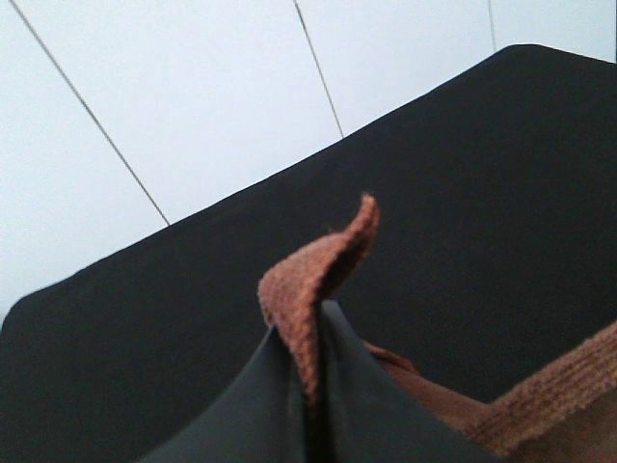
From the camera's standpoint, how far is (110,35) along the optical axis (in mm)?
738

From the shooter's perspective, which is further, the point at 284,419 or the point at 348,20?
the point at 348,20

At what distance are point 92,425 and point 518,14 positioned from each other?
109.5cm

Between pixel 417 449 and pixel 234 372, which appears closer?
pixel 417 449

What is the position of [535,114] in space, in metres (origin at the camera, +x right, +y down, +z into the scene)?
(0.390, -0.164, 0.818)

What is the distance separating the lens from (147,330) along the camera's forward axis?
28.88 inches

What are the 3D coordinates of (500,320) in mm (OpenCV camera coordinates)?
(220, 125, 543)

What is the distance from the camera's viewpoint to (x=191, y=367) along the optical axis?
645 mm

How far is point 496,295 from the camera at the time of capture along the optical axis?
57.0 centimetres

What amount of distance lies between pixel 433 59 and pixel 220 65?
0.453 meters

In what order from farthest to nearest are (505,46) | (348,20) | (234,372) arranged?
(505,46) → (348,20) → (234,372)

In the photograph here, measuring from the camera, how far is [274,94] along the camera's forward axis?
2.906 feet

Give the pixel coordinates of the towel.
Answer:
(318, 275)

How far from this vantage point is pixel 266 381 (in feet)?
0.263

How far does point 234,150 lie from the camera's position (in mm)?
910

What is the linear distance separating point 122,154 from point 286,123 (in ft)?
0.998

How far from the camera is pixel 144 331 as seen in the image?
735 millimetres

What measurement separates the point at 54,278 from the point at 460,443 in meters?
0.981
